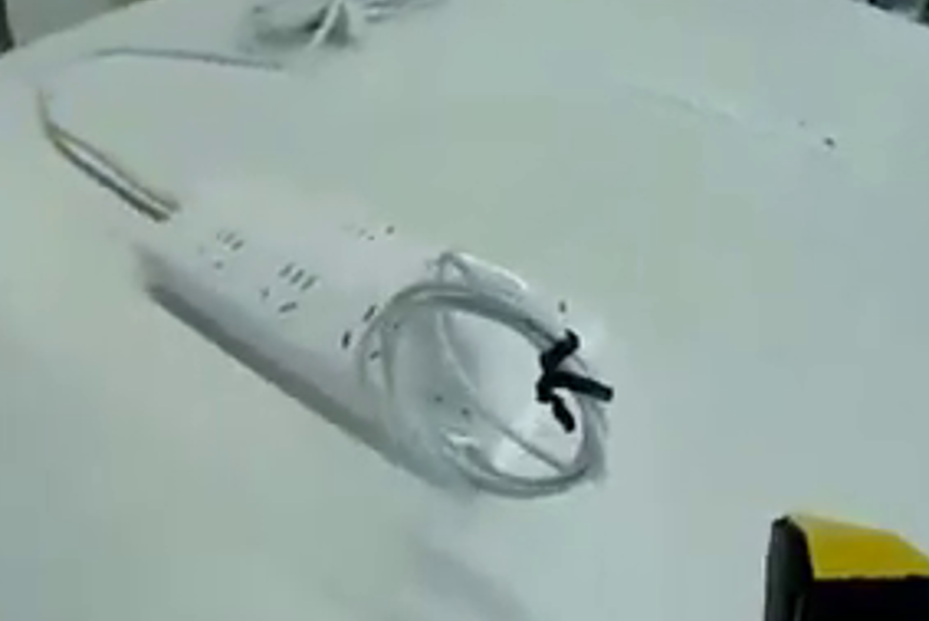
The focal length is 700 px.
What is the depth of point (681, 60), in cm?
56.1
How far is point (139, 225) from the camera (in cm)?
37.9
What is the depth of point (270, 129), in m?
0.465
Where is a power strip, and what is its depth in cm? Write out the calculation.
Pixel: (356, 290)
Edges: (337, 421), (425, 245)
Span in the image = √((425 − 337)² + (421 − 245)²) = 197 px
Physical span ≈ 8.6 cm
Distance = focal length × physical span ÷ span in the image = 700 × 8.6 ÷ 197 = 30.6 cm
